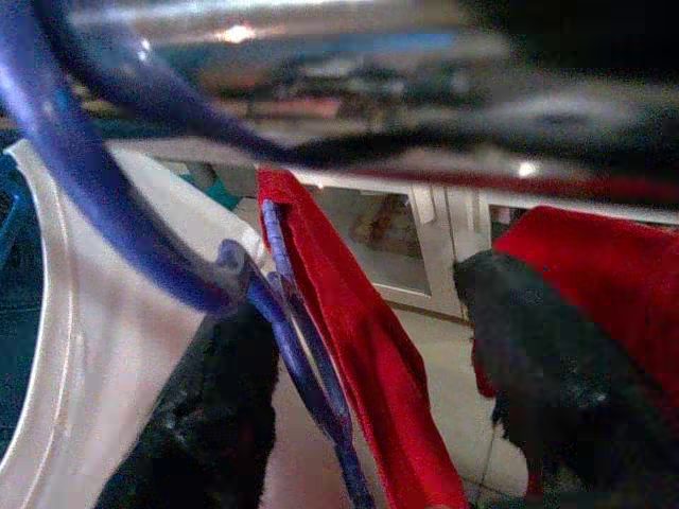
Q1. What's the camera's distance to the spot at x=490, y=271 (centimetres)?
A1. Estimated at 9.0 cm.

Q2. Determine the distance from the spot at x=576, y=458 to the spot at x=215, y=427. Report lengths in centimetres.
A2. Roughly 5.1 cm.

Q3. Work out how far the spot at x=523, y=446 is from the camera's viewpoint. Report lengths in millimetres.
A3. About 71 mm.

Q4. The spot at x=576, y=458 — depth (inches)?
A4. The depth is 2.3 in.

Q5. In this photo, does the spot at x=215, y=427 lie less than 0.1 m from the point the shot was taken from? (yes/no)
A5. Yes.

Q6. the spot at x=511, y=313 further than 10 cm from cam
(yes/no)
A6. No.

